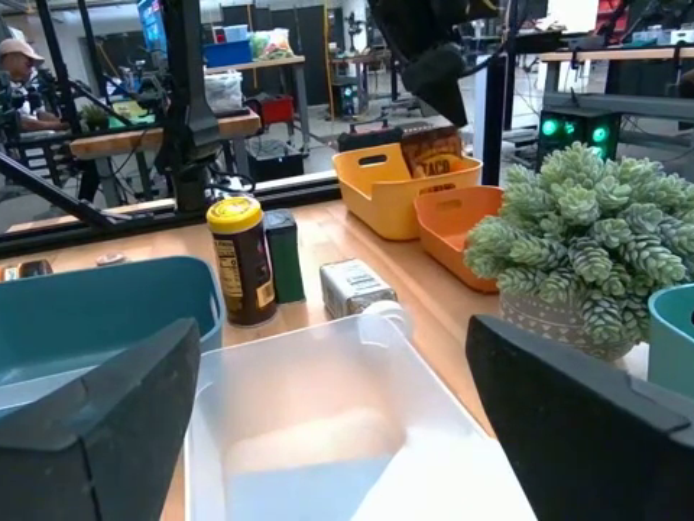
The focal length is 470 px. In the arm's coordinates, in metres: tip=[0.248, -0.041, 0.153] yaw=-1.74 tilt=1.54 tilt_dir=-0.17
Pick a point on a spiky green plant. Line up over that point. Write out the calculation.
Spiky green plant: at (600, 236)
Spot straight below the gripper: below the image
Offset right in the image ~ 0.172 m
Offset up in the image ~ 0.168 m
Image right, in the arm's axes = (cos(yaw), sin(yaw)) = (cos(-1.74), sin(-1.74)) = (-0.168, -0.986)
Image up, in the arm's axes = (-sin(yaw), cos(yaw)) = (0.986, -0.168)
Move = offset right * image right + offset up * image up = 0.172 * (-0.168, -0.986) + 0.168 * (0.986, -0.168) = (0.137, -0.198) m
Goal = tip + move = (0.248, -0.041) + (0.137, -0.198) = (0.385, -0.239) m
Length of the move = sqrt(0.137**2 + (-0.198)**2) = 0.241 m
Already lined up (within 0.02 m)? 0.241 >= 0.02, so no
